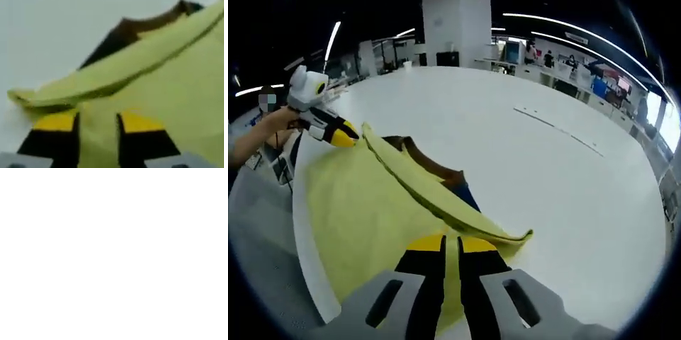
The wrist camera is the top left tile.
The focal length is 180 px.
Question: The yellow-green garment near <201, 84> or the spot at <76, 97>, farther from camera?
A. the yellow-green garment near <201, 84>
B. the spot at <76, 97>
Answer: A

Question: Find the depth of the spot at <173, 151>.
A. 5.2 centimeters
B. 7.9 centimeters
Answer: B

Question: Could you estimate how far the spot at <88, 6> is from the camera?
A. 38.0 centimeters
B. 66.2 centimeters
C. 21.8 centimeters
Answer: C

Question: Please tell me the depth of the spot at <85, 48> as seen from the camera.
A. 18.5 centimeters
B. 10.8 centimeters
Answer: A

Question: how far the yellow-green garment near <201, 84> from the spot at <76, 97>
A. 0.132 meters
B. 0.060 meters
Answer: A

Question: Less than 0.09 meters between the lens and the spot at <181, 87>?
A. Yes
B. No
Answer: B

